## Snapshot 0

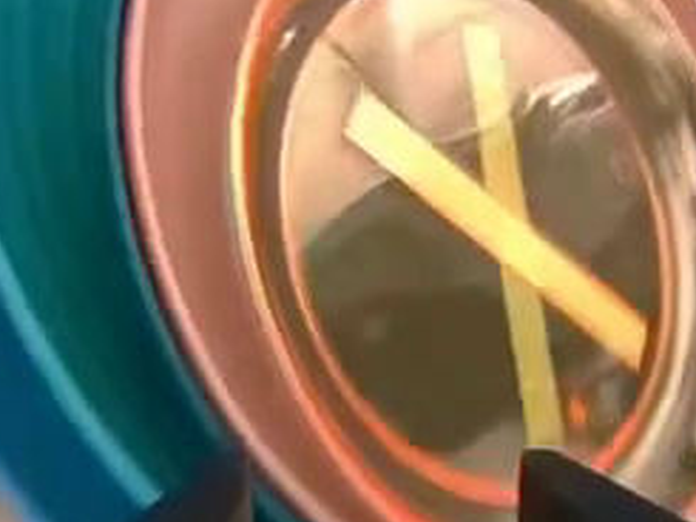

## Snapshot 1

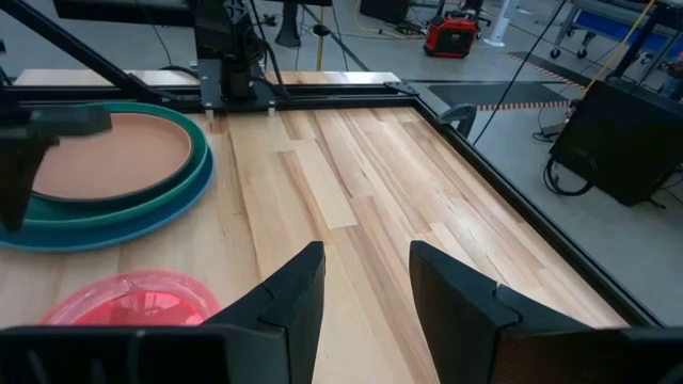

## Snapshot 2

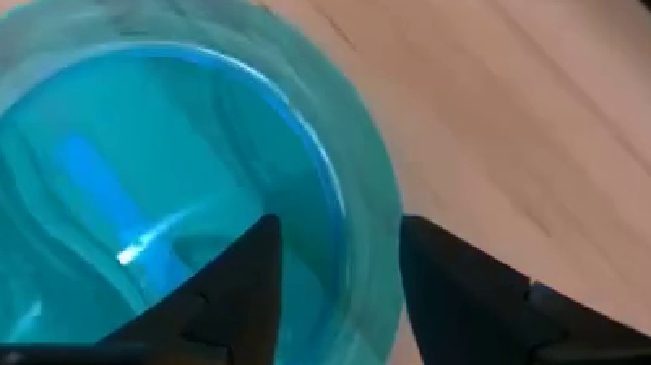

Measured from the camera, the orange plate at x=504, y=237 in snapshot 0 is 20.6 cm away.
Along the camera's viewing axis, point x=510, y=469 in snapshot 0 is 19.0 cm out.
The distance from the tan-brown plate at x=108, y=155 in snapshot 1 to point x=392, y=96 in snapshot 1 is 52.7 cm.
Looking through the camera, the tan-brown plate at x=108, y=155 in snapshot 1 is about 43.6 cm away.
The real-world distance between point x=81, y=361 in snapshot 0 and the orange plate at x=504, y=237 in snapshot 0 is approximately 10.4 cm.
